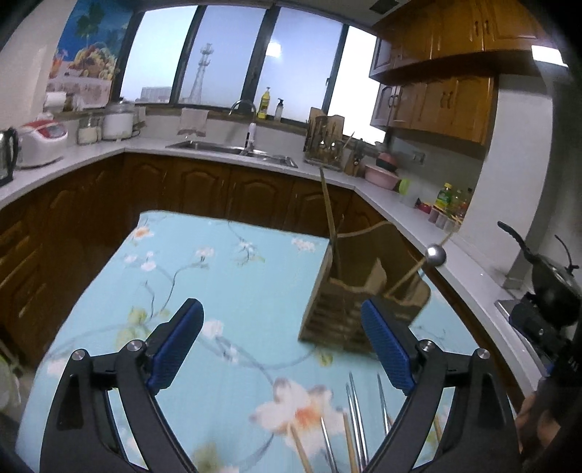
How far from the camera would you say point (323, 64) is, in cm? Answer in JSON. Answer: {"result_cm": 148}
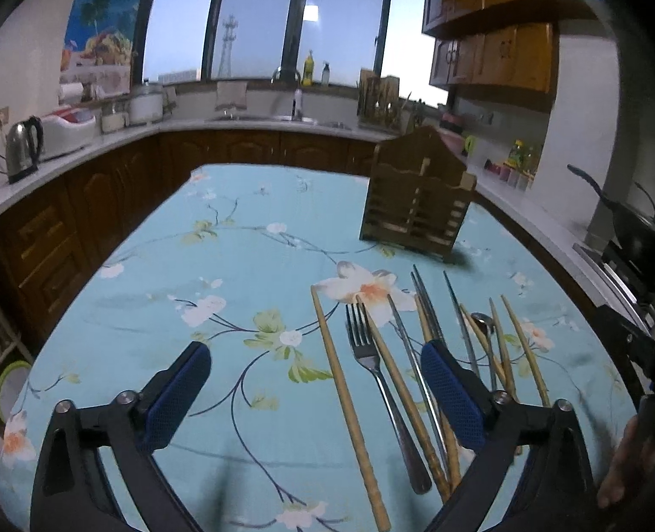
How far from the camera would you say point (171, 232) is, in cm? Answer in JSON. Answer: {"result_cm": 33}
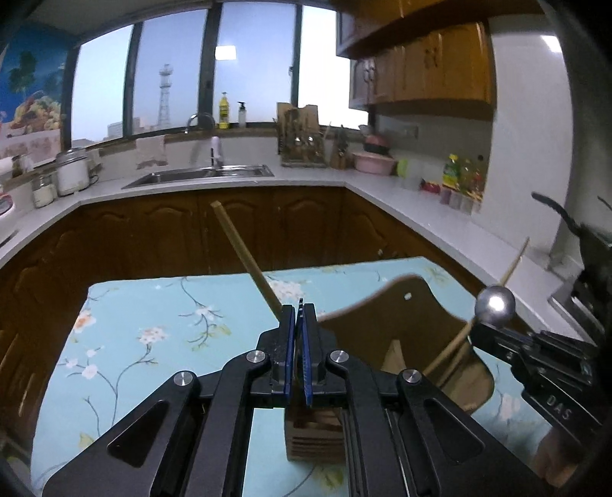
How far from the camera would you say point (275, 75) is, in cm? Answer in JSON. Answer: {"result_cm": 140}
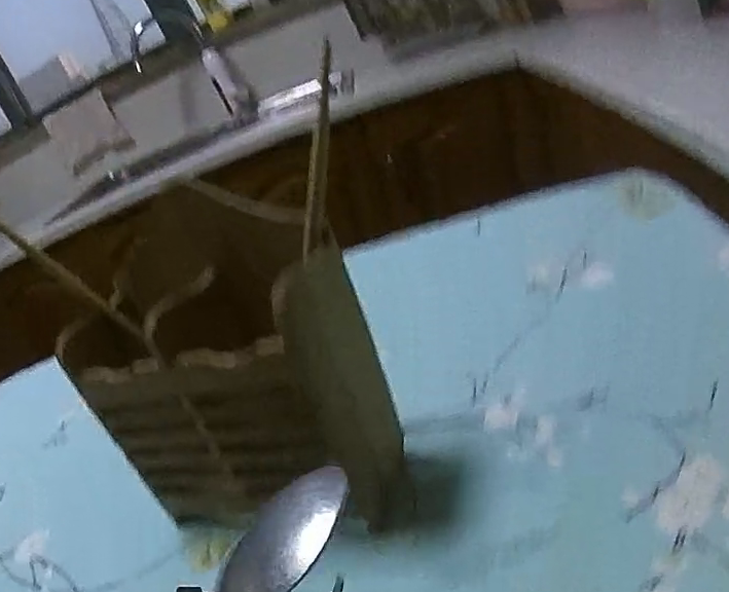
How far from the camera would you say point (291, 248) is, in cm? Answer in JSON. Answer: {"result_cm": 31}
